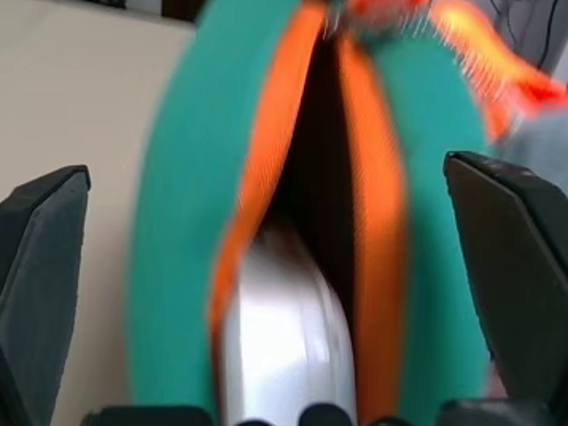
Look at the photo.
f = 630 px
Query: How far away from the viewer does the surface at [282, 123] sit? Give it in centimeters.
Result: 15.1 centimeters.
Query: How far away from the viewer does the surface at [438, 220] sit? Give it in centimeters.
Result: 13.9 centimeters.
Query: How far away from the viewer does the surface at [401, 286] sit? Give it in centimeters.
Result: 13.9 centimeters.
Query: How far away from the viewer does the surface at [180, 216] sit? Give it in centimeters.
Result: 14.2 centimeters.
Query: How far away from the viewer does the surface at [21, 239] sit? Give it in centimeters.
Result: 9.1 centimeters.
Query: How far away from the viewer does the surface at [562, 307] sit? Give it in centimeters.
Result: 8.6 centimeters.
